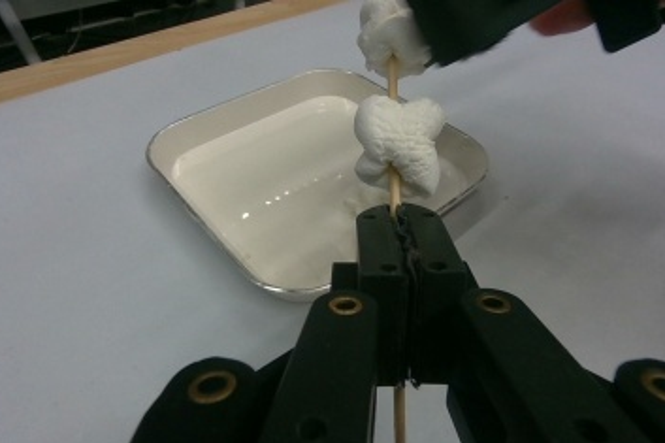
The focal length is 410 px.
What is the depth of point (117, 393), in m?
0.155
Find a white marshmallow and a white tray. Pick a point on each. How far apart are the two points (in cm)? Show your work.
White marshmallow: pixel (396, 127), depth ≈ 12.3 cm
White tray: pixel (255, 159), depth ≈ 24.8 cm
Offset across the image ≈ 7.4 cm
Depth offset = 24.8 - 12.3 = 12.5 cm
Distance = √(offset across the image² + depth offset²) = √(7.4² + 12.5²) = 14.5 cm
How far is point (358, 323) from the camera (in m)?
0.068
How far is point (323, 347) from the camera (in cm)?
6.2
